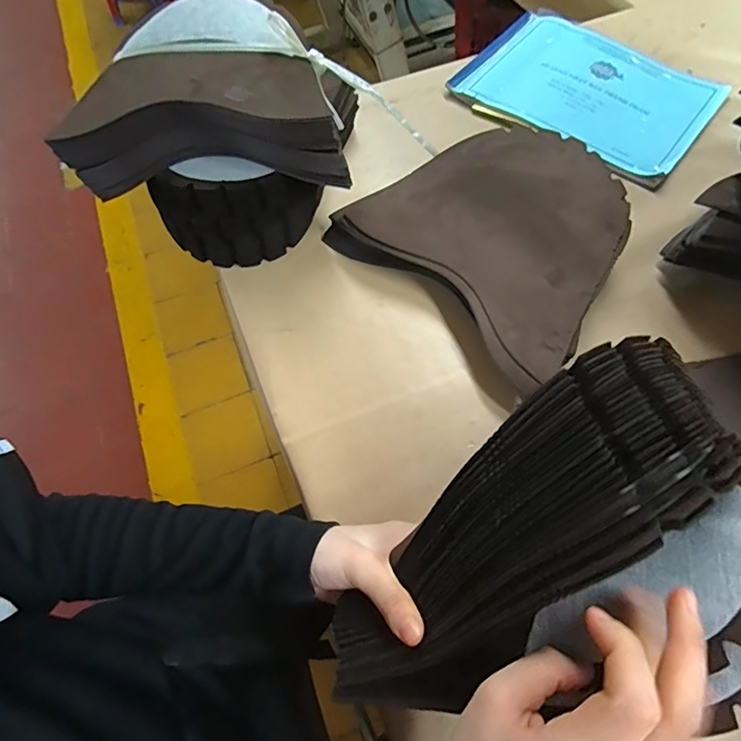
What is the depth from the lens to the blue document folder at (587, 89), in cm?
62.9
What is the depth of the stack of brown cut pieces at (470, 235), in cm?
50.2
